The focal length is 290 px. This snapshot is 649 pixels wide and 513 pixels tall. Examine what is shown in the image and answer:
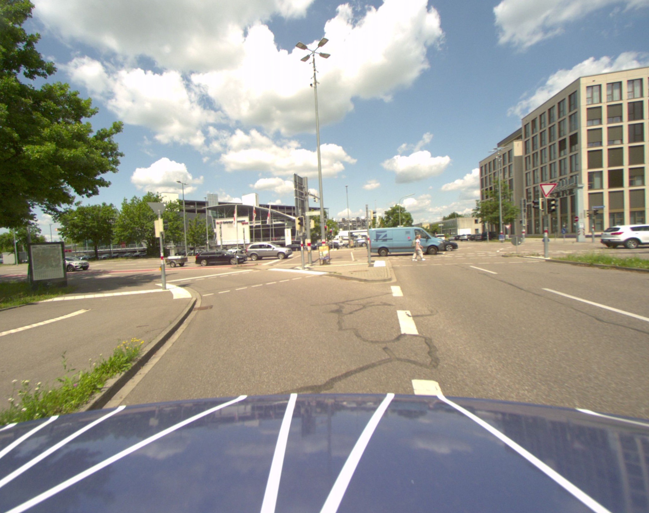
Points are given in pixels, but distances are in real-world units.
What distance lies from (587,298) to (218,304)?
31.3ft

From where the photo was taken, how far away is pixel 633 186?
52.6m

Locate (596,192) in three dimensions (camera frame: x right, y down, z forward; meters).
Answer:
(44.81, -10.69, 52.96)

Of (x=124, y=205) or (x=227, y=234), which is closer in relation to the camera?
(x=124, y=205)

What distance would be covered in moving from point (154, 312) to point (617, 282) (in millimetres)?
13188

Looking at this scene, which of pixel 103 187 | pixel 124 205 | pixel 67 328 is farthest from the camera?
pixel 124 205

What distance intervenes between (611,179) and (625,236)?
42.3 m

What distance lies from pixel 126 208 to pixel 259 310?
5086 cm

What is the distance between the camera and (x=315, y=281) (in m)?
12.5

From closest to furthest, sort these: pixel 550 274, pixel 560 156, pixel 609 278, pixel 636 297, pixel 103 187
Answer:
pixel 636 297
pixel 609 278
pixel 550 274
pixel 103 187
pixel 560 156

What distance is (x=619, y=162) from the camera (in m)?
52.4

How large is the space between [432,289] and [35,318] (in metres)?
11.2

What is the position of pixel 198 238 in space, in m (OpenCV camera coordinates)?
(-22.42, -3.17, 48.39)

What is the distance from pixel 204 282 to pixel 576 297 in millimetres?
14608

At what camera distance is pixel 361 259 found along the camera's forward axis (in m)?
24.0

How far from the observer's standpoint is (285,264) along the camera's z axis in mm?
22906

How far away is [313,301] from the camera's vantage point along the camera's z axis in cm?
812

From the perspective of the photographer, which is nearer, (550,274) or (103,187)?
(550,274)

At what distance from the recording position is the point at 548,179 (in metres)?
61.6

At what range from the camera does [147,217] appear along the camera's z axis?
49.7 meters

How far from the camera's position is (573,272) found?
11907 millimetres

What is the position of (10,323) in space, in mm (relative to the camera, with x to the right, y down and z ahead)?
(-7956, 1688, 6442)

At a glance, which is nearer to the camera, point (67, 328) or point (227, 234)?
point (67, 328)
